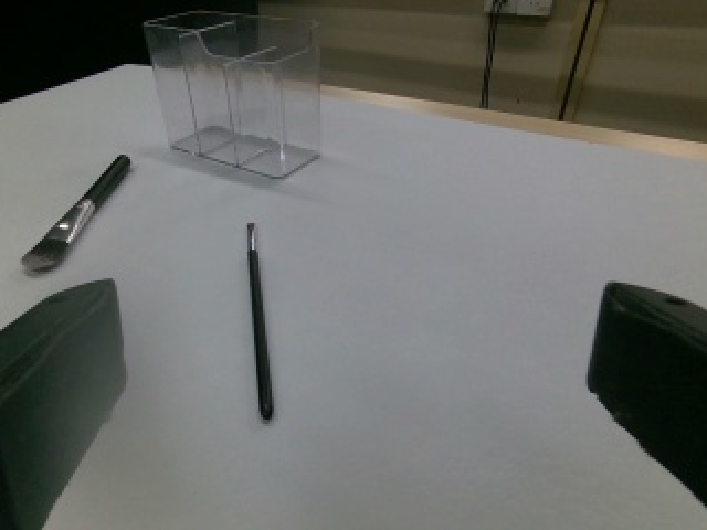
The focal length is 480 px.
Find the depth of pixel <286, 332>.
Answer:
Around 22.8 cm.
How far back from the lens is pixel <241, 23>?
Answer:
Around 36.7 cm.
Pixel <542, 321>: less than 40 cm from camera? Yes or no?
Answer:
Yes.
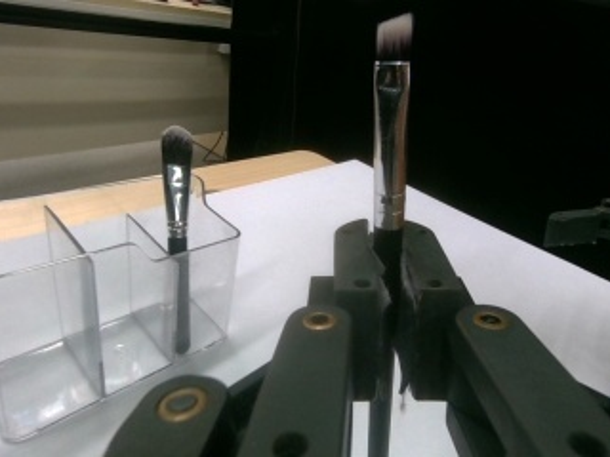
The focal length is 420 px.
Find the depth of pixel <63, 277>.
Answer:
Around 18.6 cm.
How far back from the lens is pixel <151, 242>?
Answer:
Around 24.1 cm.
Pixel <90, 233>: less than 10 cm from camera? Yes or no?
Answer:
No.
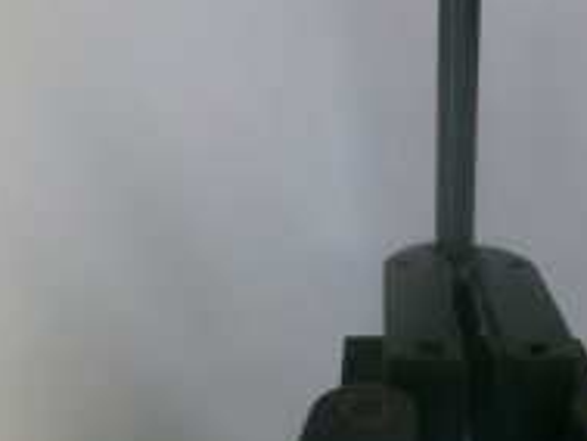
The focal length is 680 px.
Find the depth of pixel <17, 305>.
Answer:
Around 15.6 cm.
How far back from the lens is pixel <141, 104>?
Answer:
Around 15.6 cm.
Pixel <122, 392>: less than 7 cm from camera? Yes or no?
Answer:
No.
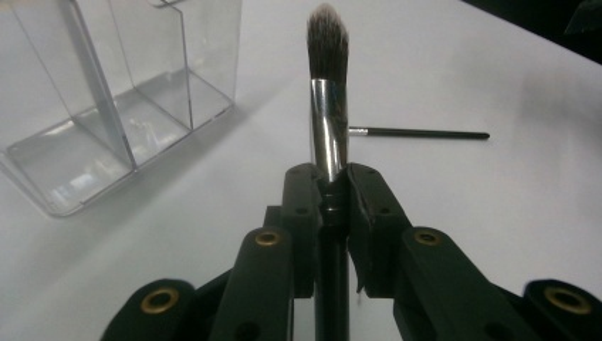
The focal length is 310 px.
Find the depth of pixel <121, 243>.
Answer:
Around 15.0 cm.
How far back from the lens is pixel <223, 81>?
Answer:
Around 19.1 cm.
Pixel <39, 317>: less than 20 cm from camera? Yes or no?
Answer:
Yes.
